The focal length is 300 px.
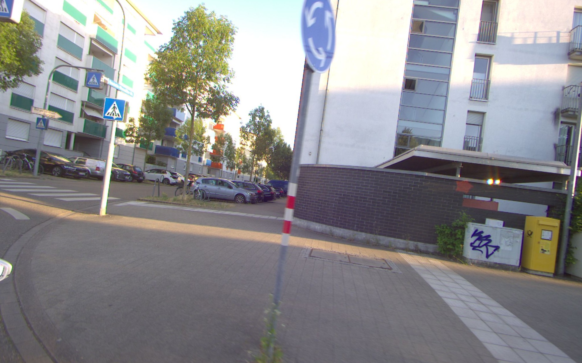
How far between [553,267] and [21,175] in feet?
75.4

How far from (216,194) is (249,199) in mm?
1998

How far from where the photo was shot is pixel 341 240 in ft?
26.8

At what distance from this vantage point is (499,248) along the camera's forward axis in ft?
23.0

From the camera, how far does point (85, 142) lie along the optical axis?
30658 mm

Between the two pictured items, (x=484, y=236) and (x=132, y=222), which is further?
(x=132, y=222)

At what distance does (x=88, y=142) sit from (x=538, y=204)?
35940 mm

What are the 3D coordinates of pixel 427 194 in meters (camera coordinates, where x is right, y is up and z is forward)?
(3.46, -0.13, 7.64)

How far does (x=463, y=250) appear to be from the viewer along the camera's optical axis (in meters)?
7.42

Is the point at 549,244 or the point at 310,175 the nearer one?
the point at 549,244

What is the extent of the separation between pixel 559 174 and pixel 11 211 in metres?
13.8

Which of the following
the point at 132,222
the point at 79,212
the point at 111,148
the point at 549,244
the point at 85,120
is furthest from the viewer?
the point at 111,148

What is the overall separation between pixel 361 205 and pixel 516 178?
4.96 metres

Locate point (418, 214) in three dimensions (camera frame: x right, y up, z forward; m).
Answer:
(3.24, -0.62, 7.67)

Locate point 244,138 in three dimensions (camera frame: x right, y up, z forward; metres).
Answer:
(-4.63, 4.68, 28.77)

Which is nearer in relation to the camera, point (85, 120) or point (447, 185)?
point (447, 185)

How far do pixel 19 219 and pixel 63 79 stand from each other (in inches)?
963

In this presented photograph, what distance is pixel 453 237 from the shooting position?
751 cm

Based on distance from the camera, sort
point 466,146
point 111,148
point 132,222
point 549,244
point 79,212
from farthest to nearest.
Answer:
point 111,148 → point 466,146 → point 79,212 → point 132,222 → point 549,244

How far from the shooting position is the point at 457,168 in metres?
7.84

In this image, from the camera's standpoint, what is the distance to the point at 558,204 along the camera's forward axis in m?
7.27

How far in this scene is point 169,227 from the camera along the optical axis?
25.9 feet

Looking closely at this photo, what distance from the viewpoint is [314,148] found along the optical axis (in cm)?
1525
